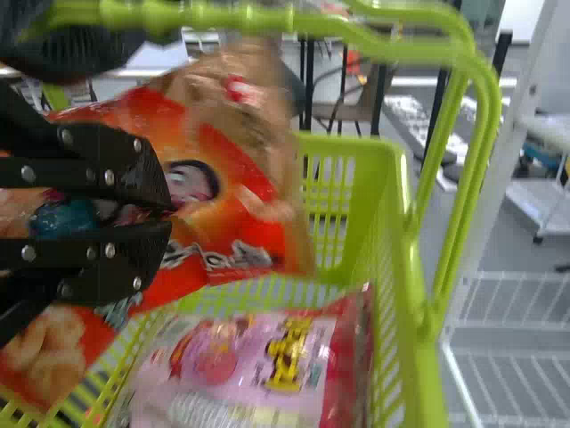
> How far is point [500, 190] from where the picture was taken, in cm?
About 31.8 centimetres.
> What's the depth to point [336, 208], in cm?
About 41.8 centimetres.
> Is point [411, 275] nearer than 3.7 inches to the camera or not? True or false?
False.
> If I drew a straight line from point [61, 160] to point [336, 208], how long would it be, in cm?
About 32.8 centimetres.
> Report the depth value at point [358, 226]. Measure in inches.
About 16.5 inches.
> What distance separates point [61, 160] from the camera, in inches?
About 4.6 inches.
